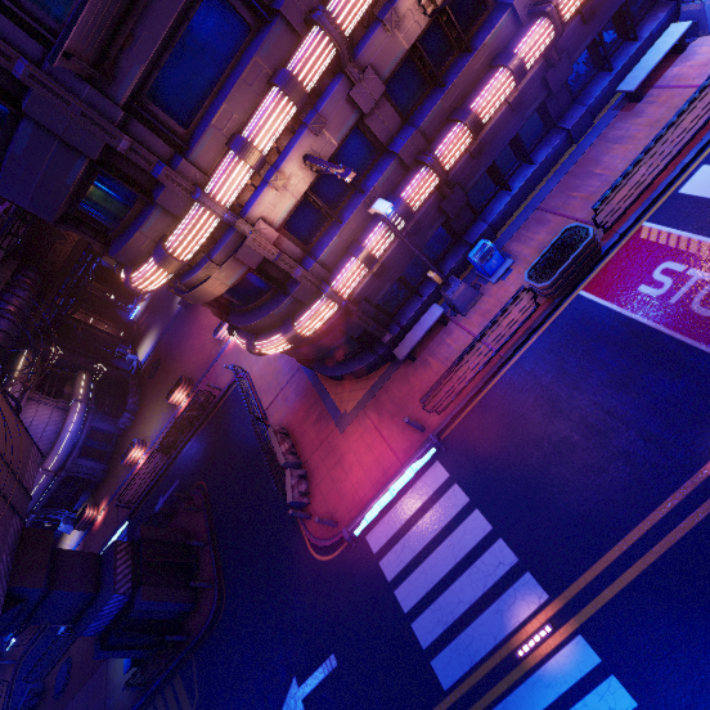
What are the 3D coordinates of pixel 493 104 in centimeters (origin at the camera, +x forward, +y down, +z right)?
(1261, -743, 409)

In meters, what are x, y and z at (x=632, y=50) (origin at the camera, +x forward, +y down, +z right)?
(14.77, -10.44, 9.51)

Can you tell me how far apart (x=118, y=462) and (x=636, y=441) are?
118 ft

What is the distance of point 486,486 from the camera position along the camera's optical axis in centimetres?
1227

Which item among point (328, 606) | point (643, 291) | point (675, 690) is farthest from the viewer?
point (328, 606)

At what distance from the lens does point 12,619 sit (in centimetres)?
1527

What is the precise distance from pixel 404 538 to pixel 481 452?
3786 millimetres

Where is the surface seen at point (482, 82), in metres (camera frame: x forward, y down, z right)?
(12.75, -8.16, 3.82)

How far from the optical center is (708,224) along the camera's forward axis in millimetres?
11465

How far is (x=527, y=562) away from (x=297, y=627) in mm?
8838

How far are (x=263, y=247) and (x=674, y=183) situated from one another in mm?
12329

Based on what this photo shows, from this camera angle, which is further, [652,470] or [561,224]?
[561,224]

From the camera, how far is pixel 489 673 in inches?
399

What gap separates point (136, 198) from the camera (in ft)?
37.3

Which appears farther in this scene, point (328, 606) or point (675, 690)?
point (328, 606)

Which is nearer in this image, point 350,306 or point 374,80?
point 374,80

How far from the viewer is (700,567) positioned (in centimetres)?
857

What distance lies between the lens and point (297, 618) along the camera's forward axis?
14.7 meters

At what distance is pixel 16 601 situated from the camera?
14.9m

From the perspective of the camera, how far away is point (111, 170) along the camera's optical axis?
10.5m

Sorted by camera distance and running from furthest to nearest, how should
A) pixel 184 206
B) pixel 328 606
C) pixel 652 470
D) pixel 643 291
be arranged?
pixel 328 606 > pixel 643 291 > pixel 184 206 > pixel 652 470

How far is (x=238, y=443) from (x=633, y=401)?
18.4 meters

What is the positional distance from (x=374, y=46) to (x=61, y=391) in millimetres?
36950
